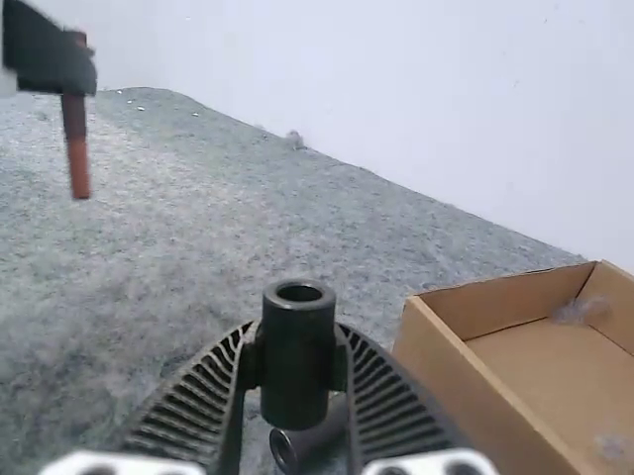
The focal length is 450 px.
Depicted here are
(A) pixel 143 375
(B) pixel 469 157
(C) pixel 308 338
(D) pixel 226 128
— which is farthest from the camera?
(D) pixel 226 128

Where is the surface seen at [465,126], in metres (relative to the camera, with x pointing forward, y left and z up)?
(0.463, -0.144, 0.116)

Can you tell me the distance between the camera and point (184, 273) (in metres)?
0.281

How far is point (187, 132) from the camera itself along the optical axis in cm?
54.9

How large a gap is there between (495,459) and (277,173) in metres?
0.360

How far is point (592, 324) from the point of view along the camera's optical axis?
0.310 m

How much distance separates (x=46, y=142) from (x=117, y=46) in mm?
431

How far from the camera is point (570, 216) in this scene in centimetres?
42.6

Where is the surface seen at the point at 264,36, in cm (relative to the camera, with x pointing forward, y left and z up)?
(58.8, 8.2, 26.5)

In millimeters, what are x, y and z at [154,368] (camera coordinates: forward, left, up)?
(208, 80, -61)

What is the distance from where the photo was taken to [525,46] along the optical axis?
41.0cm

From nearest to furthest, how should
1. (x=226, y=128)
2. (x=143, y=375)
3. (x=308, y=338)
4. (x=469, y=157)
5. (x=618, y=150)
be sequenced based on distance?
1. (x=308, y=338)
2. (x=143, y=375)
3. (x=618, y=150)
4. (x=469, y=157)
5. (x=226, y=128)

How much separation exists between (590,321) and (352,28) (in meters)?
0.389

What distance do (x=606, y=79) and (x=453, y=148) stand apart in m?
0.147

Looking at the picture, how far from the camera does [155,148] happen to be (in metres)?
0.477

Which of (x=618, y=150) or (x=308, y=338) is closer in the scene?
(x=308, y=338)

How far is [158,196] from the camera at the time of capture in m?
0.373

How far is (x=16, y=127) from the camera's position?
0.461 metres

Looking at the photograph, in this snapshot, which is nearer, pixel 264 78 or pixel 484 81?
pixel 484 81

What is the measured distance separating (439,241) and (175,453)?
13.77 inches

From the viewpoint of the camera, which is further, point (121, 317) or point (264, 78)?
point (264, 78)

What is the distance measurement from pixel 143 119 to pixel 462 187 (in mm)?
399

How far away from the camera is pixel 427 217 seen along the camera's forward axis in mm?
446
